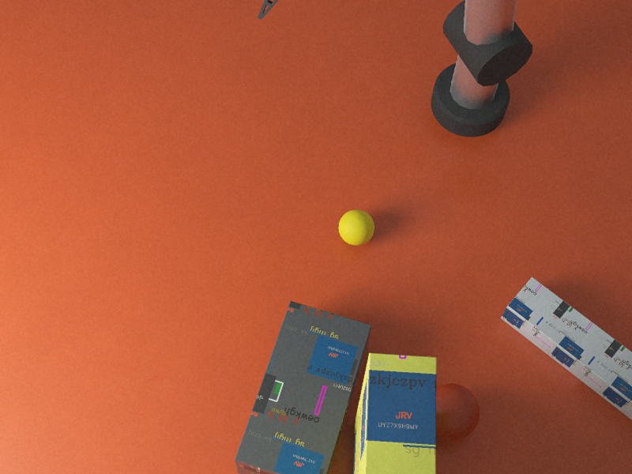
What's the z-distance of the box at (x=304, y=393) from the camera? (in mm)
942 mm.
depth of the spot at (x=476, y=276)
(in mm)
1066 mm.
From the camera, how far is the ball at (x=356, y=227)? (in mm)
1047 mm.
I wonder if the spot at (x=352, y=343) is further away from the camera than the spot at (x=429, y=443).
Yep.
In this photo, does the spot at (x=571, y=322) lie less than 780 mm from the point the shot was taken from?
Nope.
